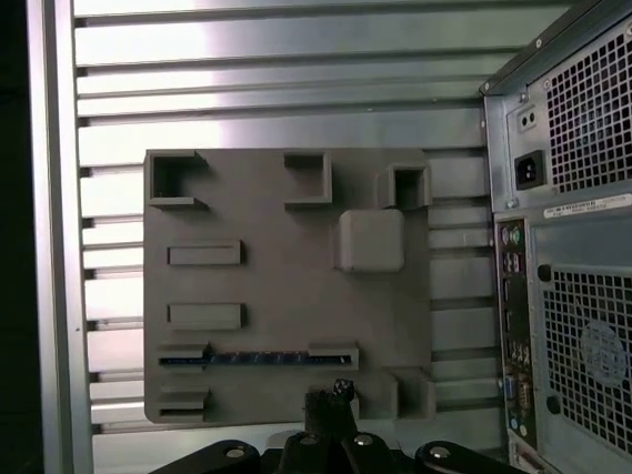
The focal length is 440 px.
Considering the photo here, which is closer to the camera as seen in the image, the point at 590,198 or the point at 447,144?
the point at 590,198

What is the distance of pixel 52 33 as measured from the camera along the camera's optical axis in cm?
33.7

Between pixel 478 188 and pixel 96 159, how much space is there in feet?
0.99

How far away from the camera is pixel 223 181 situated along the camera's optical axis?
335 millimetres

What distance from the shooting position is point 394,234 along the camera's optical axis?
0.654ft

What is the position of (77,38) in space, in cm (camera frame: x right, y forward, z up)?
(-18.9, 33.9, 15.8)

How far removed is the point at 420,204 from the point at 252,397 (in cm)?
19.0

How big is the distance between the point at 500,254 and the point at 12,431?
124.9 centimetres

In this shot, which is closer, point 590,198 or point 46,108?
point 590,198

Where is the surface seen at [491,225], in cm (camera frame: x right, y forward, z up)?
(13.8, 35.0, 0.9)

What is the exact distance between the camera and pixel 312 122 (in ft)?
1.13

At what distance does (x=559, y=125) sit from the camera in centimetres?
27.5

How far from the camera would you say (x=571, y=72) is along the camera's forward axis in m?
0.26

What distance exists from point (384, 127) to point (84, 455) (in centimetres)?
34.4

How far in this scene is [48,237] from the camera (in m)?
0.33

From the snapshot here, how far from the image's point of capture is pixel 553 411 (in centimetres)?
27.4

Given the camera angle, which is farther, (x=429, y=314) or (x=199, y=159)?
(x=429, y=314)

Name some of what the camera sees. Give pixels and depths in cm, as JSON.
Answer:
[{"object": "grey plastic fixture", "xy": [278, 289], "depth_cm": 33.3}, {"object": "slatted metal table", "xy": [256, 79], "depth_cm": 34.5}]
